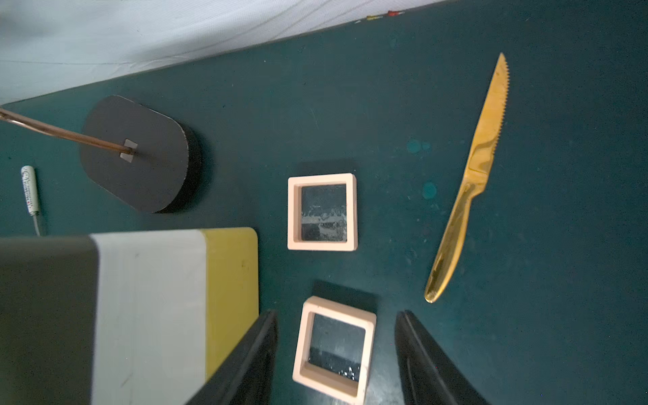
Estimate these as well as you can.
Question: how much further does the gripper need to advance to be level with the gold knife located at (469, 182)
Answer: 13.2 centimetres.

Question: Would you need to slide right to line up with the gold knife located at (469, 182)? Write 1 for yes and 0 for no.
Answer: 1

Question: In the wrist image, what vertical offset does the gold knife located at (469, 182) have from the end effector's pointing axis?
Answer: Up: 0.9 centimetres.

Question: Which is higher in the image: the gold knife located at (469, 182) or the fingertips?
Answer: The gold knife located at (469, 182).

